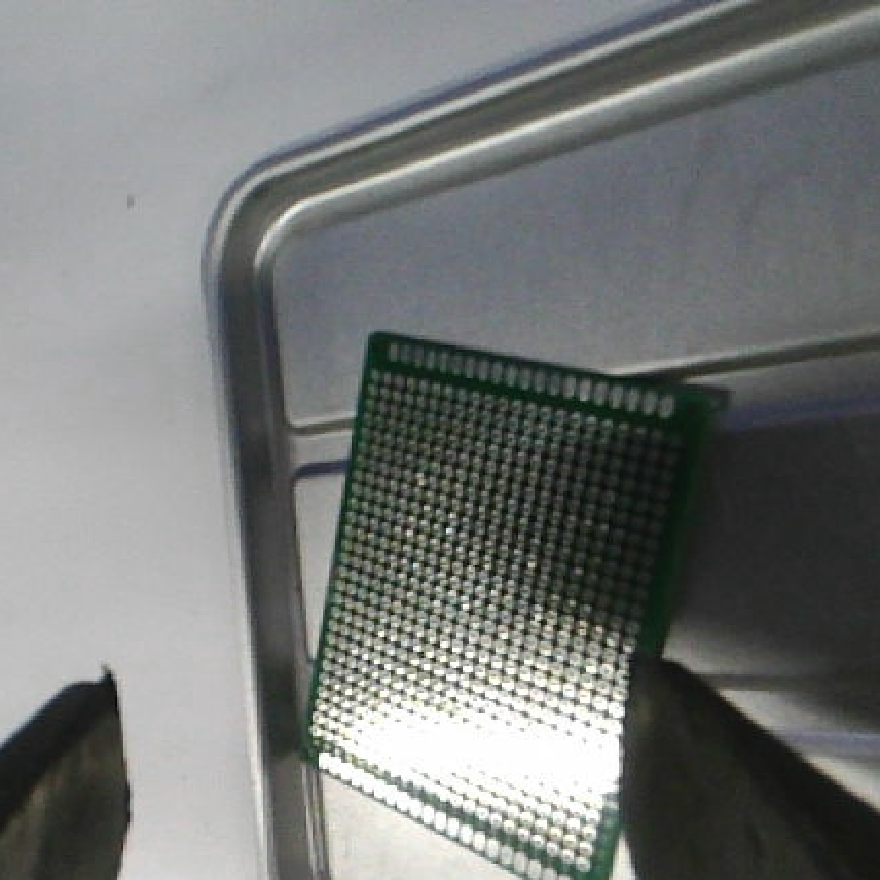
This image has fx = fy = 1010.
Q1. Which half of the photo should I crop off to remove the part of the silver-grey tray seen at (753, 200), left or right?
A1. right

Q2. Panning which way, right or left, would be a mistake if you want the silver-grey tray seen at (753, 200) centred in the shot?
A2. left

